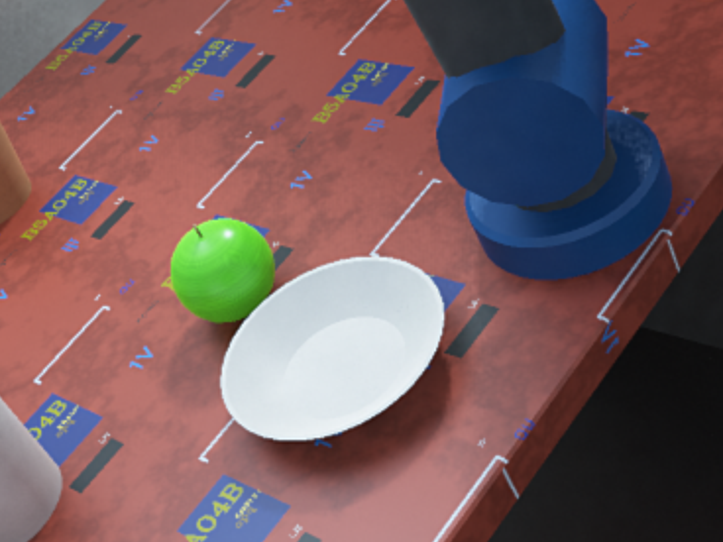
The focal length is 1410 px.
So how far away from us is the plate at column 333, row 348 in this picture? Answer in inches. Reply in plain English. Roughly 33.8 inches.
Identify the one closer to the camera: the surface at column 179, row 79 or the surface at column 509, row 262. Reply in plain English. The surface at column 509, row 262 is closest.
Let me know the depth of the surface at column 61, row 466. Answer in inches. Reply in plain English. 34.8 inches, roughly.
